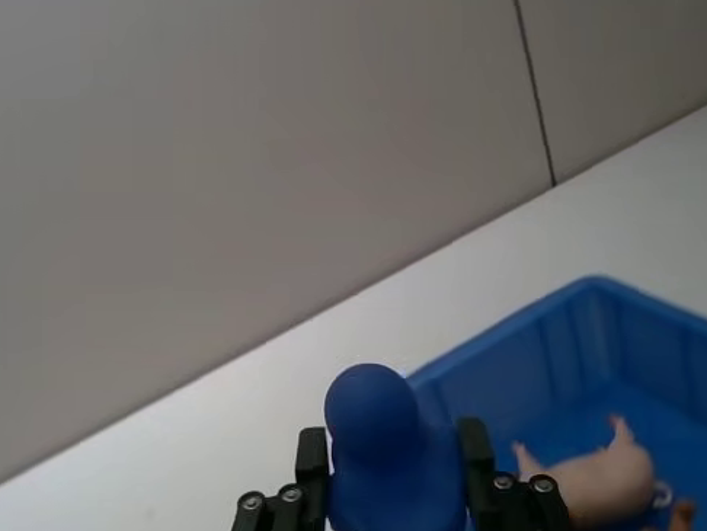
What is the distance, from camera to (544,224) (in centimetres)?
56.4

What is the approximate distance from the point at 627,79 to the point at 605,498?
537 mm

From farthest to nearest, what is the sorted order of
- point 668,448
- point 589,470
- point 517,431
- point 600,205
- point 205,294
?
point 600,205 → point 205,294 → point 517,431 → point 668,448 → point 589,470

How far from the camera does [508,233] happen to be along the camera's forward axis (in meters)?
0.574

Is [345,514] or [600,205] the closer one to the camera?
[345,514]

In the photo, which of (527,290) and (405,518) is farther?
(527,290)

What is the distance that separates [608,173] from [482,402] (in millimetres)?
404

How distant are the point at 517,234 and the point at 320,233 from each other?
19.4 centimetres

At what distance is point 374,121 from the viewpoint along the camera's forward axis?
0.535 meters

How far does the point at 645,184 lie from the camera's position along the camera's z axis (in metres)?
0.571

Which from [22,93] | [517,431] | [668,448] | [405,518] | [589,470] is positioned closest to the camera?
[405,518]

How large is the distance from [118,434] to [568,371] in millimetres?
357

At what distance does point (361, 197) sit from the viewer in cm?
55.2

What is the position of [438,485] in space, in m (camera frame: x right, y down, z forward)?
(0.023, 0.059, 0.154)

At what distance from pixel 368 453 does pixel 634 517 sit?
18.6 cm

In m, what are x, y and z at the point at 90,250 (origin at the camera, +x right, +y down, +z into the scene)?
(-0.212, -0.012, 0.465)

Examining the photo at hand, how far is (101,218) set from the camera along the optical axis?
46.3 cm

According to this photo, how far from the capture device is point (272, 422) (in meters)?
0.428

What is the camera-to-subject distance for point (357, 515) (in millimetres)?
153

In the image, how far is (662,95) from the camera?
0.668 meters

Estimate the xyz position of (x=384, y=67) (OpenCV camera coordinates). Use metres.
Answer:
(0.029, -0.183, 0.525)

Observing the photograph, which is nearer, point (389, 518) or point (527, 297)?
point (389, 518)
